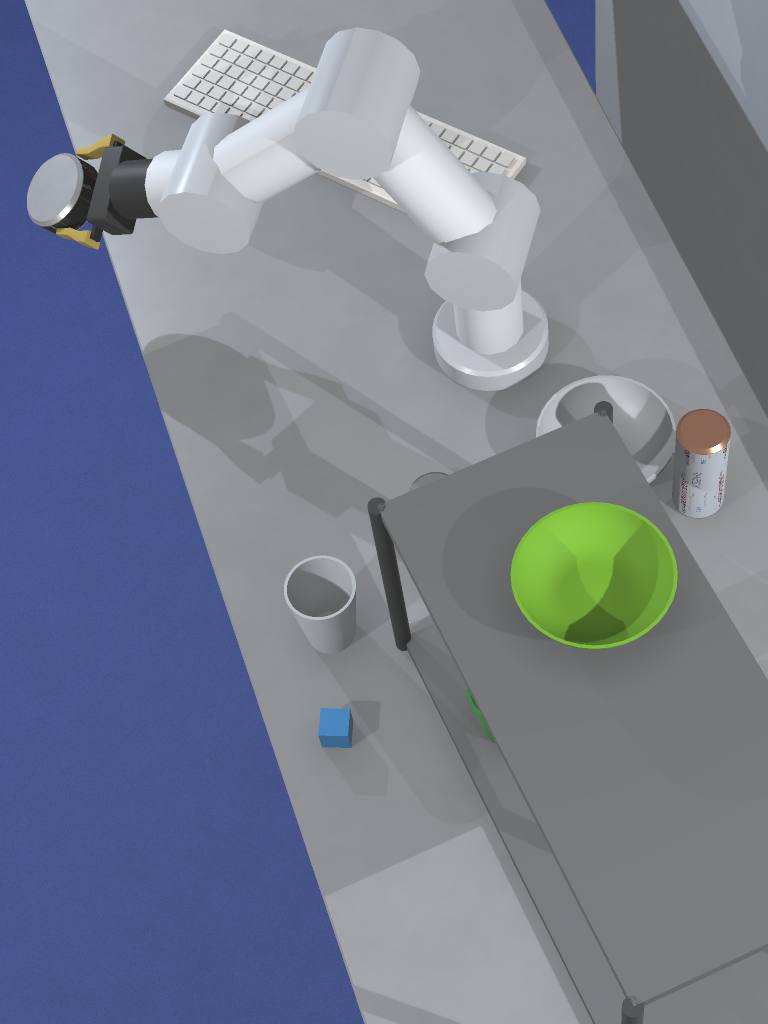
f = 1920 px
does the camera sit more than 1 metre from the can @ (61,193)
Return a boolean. true
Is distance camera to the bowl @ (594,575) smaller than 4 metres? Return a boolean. true
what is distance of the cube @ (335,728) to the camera 1.87 metres
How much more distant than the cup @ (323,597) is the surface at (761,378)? 0.82 metres
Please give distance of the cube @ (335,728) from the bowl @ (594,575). 0.36 metres
